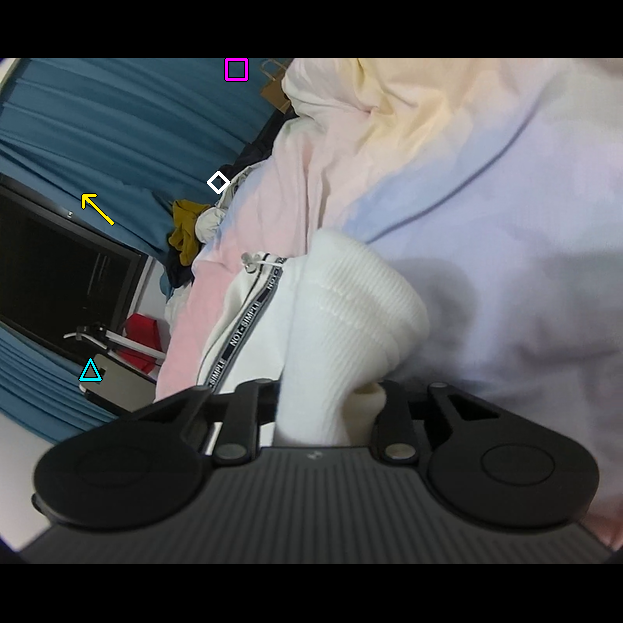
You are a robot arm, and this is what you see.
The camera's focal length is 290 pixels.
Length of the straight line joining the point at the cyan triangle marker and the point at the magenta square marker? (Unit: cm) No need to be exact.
180cm
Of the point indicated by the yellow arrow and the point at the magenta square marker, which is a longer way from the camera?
the point at the magenta square marker
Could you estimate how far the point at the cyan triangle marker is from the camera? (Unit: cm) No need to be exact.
95cm
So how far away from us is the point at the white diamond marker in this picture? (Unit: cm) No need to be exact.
148cm
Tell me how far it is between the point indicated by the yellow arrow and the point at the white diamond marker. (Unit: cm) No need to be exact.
81cm
